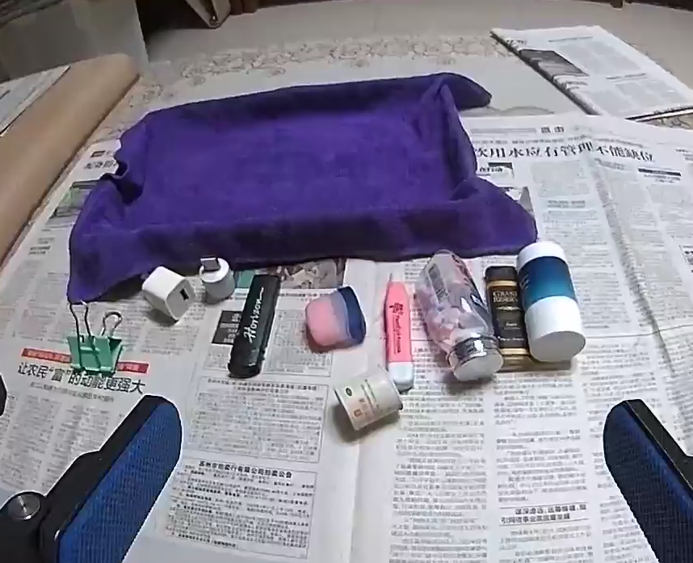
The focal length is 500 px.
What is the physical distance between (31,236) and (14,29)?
1.429m

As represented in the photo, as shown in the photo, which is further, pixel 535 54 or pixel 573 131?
pixel 535 54

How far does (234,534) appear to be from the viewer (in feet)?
0.825

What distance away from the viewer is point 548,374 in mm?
291

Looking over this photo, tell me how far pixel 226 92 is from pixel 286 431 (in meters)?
0.466

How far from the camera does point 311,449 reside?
0.926ft

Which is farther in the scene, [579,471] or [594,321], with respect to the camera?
[594,321]

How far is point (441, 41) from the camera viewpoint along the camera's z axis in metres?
0.628

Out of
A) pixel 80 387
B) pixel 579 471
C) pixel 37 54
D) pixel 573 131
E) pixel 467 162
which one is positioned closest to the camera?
pixel 579 471

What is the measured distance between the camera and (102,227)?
40.0 cm

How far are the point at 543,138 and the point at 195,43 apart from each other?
6.226 feet

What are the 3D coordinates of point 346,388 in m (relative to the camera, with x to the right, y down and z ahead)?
(-0.001, 0.060, 0.274)

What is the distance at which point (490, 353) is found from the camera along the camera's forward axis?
278mm

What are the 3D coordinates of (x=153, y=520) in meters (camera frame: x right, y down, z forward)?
(-0.118, 0.143, 0.259)

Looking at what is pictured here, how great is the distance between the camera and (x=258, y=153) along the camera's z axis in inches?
18.85

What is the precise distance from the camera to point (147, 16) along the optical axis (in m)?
2.101

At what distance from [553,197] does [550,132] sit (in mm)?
99

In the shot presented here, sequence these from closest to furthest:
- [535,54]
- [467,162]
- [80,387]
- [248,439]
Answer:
1. [248,439]
2. [80,387]
3. [467,162]
4. [535,54]

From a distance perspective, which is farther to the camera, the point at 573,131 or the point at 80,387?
the point at 573,131

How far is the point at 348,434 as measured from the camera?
285 mm

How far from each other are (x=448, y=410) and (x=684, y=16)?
2.528 meters

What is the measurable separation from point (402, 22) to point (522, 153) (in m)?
1.584

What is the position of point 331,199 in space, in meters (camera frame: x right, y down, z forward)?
(-0.013, -0.069, 0.417)
